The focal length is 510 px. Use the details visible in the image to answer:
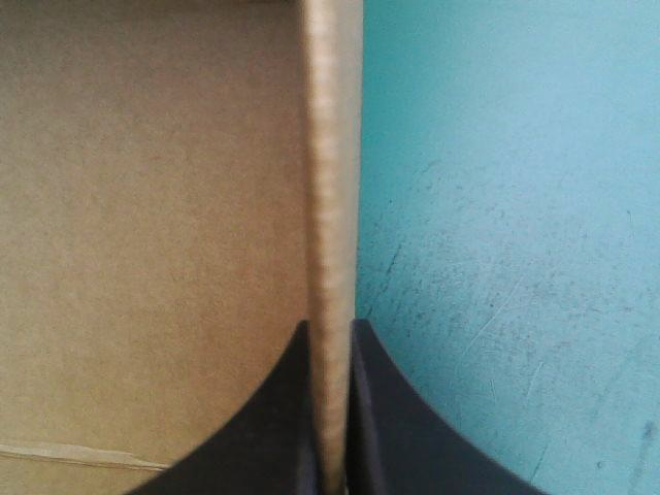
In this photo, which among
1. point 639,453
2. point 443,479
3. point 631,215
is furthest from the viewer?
point 631,215

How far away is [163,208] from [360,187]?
10.88 inches

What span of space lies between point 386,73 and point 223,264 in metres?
0.34

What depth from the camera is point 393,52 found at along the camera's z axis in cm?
46.9

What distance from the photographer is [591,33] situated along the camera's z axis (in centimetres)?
42.6

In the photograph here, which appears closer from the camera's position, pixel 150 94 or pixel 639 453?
pixel 150 94

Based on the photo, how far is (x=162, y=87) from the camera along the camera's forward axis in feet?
0.53

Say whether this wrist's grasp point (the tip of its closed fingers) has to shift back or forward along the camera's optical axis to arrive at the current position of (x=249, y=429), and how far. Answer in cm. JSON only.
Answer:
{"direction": "back", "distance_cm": 4.7}

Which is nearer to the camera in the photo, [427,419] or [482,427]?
[427,419]

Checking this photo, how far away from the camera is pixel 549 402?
1.128 ft

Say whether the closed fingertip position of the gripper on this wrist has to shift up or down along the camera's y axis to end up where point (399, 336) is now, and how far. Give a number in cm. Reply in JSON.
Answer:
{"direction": "down", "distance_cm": 5.3}

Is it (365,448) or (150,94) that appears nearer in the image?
(365,448)

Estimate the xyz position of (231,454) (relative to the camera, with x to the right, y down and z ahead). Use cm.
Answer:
(-1.3, 3.1, 6.8)

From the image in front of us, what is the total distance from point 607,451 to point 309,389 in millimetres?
322

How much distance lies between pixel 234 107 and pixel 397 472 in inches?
4.82

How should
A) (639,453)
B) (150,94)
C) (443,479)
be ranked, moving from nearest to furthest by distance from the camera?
(443,479)
(150,94)
(639,453)

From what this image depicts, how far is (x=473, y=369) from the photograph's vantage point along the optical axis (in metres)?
0.36

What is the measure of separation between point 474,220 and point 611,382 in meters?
0.14

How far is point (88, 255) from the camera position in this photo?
17.6 centimetres

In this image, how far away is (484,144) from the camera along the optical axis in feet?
1.37

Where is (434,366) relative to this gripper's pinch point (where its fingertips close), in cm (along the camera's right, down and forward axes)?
(7.5, 7.1, 24.7)

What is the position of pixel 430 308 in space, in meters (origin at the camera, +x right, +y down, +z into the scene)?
(0.077, 0.064, 0.383)

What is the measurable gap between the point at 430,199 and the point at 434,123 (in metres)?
0.07

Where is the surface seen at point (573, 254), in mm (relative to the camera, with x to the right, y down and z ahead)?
(177, 22, 371)

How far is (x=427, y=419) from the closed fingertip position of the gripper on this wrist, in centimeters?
4.5

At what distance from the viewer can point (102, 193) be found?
0.17 meters

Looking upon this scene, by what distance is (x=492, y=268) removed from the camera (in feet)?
1.25
